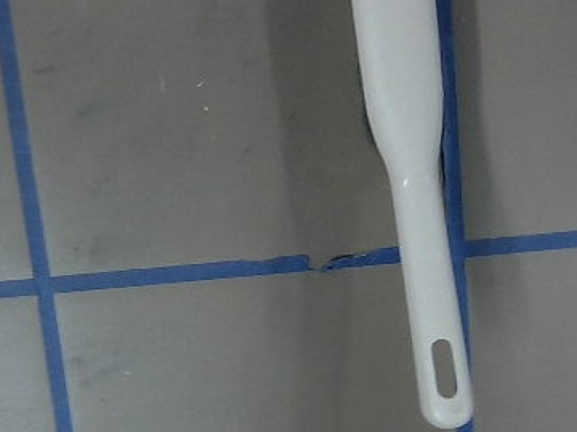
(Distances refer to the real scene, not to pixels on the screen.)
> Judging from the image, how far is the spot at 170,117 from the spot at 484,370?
23.4 centimeters
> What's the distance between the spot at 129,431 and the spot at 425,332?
19.6 centimeters
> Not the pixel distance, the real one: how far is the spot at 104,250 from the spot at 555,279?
26.0 centimeters
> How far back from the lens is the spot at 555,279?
43.2 centimeters
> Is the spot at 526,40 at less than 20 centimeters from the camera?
No
